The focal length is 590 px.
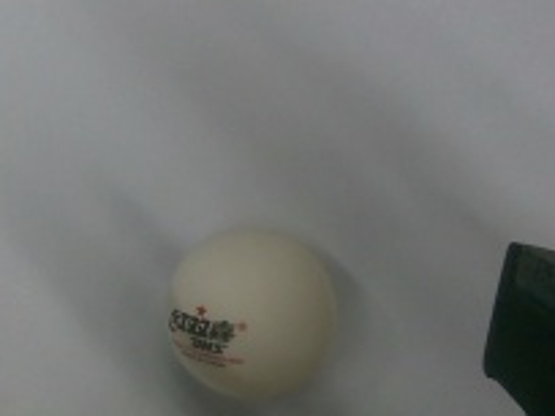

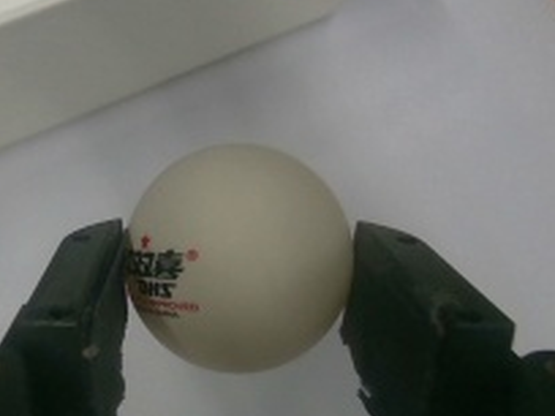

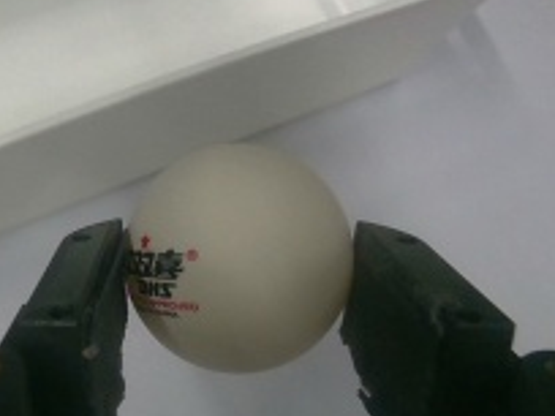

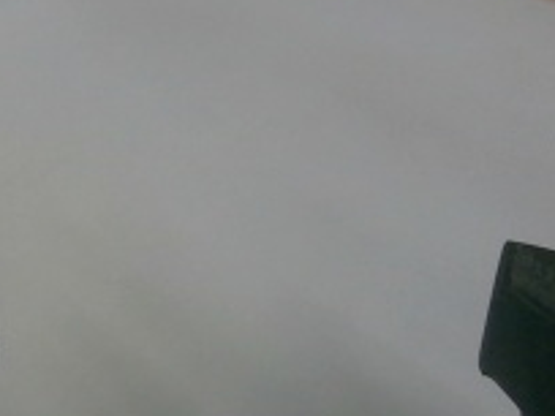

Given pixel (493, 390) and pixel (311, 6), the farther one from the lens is pixel (311, 6).
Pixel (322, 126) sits 297 millimetres from the camera.
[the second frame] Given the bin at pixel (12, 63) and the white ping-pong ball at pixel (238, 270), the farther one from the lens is the bin.
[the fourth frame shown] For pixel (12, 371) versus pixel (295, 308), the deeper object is pixel (295, 308).
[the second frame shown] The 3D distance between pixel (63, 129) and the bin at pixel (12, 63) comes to 74 millimetres.
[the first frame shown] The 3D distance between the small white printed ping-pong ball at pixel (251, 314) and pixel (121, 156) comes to 73 millimetres.
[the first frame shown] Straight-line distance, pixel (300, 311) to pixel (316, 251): 45 millimetres.
